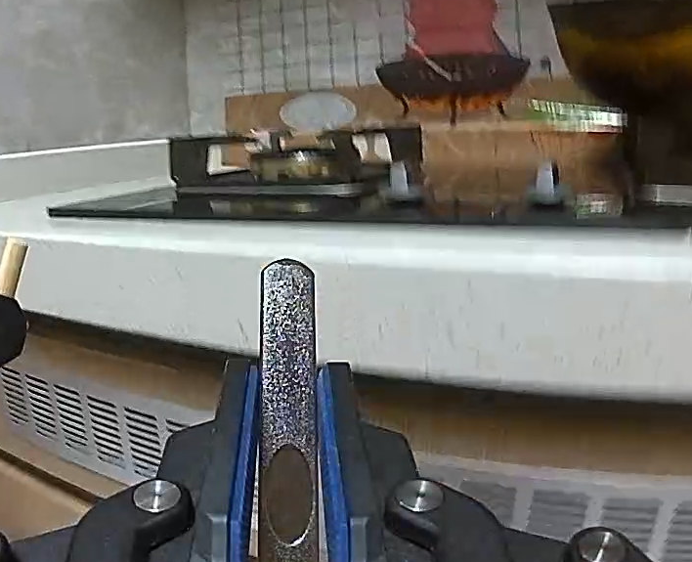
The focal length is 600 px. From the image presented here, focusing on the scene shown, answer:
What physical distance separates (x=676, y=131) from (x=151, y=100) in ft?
2.537

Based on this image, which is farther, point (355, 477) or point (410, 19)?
point (410, 19)

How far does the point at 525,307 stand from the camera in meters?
0.240

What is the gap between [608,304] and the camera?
8.89 inches

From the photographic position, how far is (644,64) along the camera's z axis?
39.7cm

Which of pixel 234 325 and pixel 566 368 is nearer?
pixel 566 368

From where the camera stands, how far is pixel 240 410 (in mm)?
102

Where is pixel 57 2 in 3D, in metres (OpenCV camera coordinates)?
(-0.392, -0.377, 0.693)

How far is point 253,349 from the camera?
0.300 metres

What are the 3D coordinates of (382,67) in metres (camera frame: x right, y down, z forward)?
(0.057, -0.309, 0.842)

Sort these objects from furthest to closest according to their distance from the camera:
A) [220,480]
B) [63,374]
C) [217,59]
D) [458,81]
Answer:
[217,59] > [458,81] > [63,374] > [220,480]

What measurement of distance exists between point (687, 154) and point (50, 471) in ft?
1.912

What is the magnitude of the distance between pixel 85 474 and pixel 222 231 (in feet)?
0.785

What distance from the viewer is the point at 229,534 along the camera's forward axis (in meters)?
0.077

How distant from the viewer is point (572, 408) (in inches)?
10.50

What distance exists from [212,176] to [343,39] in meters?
0.393

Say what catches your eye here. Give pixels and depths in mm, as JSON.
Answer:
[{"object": "upright metal spoon handle", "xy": [287, 439], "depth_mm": 102}]

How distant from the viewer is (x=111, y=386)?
1.273 ft
